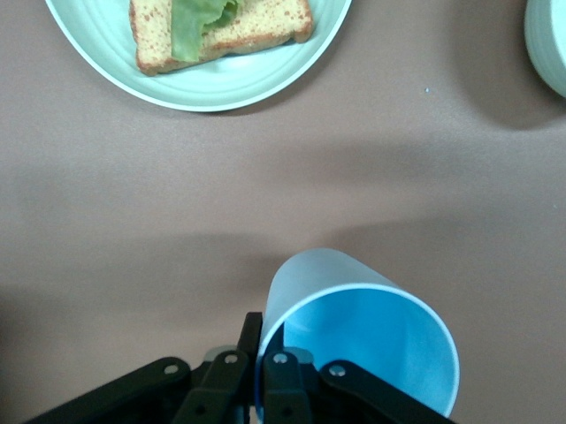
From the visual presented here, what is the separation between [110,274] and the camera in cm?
27.0

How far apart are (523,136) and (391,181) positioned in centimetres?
10.2

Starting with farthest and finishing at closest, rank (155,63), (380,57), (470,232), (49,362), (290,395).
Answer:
(49,362)
(470,232)
(380,57)
(155,63)
(290,395)

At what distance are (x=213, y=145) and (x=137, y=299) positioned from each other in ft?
0.46

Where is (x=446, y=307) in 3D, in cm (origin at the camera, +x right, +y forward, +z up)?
(13.1, 27.7, -7.5)

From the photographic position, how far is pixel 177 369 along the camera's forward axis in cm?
11.0

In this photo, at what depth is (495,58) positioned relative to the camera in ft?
0.78

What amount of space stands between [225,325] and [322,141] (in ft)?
0.54

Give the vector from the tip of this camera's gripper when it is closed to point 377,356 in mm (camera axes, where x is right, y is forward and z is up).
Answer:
(56, 7, -9)

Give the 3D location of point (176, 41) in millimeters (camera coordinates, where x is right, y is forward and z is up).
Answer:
(-65, 203, 104)

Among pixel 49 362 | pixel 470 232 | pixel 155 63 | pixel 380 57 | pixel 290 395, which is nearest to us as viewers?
pixel 290 395

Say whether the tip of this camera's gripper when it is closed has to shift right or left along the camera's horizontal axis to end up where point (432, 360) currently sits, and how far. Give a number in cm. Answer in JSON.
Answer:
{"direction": "right", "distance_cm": 6.9}

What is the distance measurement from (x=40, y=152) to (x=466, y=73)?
1.032 ft

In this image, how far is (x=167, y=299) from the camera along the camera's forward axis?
0.901 feet

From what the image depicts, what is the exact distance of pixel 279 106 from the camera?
246 millimetres

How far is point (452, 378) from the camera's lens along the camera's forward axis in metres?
0.12

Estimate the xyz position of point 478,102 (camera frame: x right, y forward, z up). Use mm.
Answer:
(139, 245, 82)

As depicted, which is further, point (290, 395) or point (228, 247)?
point (228, 247)

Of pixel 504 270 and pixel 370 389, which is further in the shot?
pixel 504 270

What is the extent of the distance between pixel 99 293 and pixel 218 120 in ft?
0.55

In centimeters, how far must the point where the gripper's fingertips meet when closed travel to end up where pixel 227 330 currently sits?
12.6

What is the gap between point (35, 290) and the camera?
272 millimetres

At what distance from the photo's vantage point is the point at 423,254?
10.56 inches

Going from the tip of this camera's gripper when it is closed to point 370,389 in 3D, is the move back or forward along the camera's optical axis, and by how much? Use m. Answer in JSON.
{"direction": "back", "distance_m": 0.064}

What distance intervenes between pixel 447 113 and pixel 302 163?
110 millimetres

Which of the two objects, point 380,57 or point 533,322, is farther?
point 533,322

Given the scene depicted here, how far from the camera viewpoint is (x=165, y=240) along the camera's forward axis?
265mm
